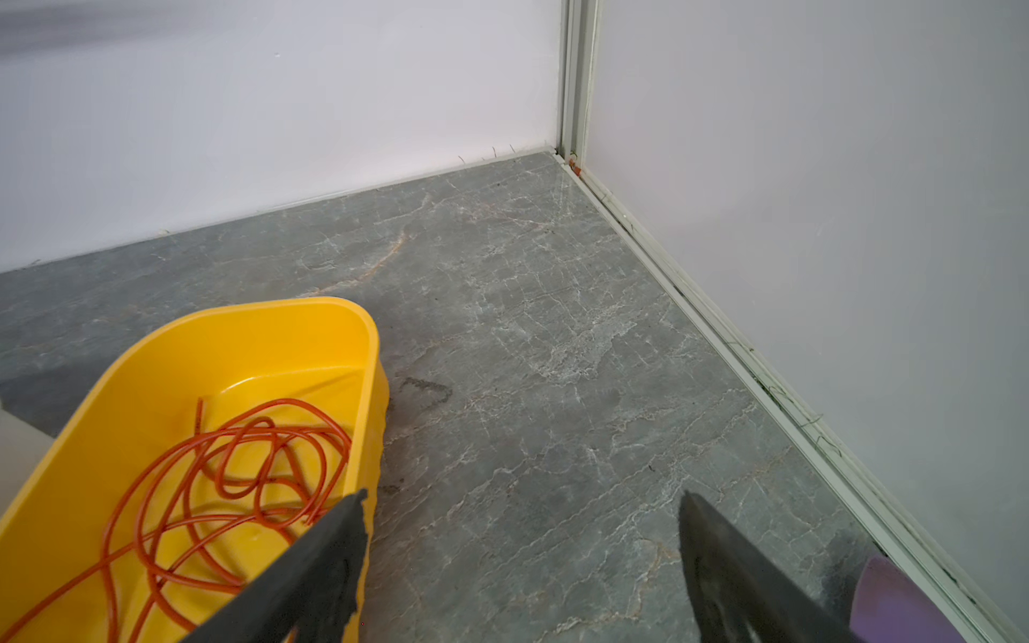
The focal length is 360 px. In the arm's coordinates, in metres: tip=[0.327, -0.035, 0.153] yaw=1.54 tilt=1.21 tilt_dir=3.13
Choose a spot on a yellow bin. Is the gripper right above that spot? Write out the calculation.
Yellow bin: at (166, 357)
Where the gripper would land: (530, 591)
Offset right in the image ≈ -0.239 m
Offset up in the image ≈ 0.115 m
Image right, in the arm's axes = (cos(yaw), sin(yaw)) = (cos(1.54), sin(1.54)) = (0.031, 1.000)
Image up, in the arm's axes = (-sin(yaw), cos(yaw)) = (-1.000, 0.031)
Move = offset right * image right + offset up * image up = -0.239 * (0.031, 1.000) + 0.115 * (-1.000, 0.031) = (-0.122, -0.235) m
New position = tip + move = (0.327, -0.035) + (-0.122, -0.235) = (0.205, -0.270) m
Length of the move = sqrt((-0.122)^2 + (-0.235)^2) = 0.265 m
Lined up (within 0.02 m)? 0.265 >= 0.02, so no
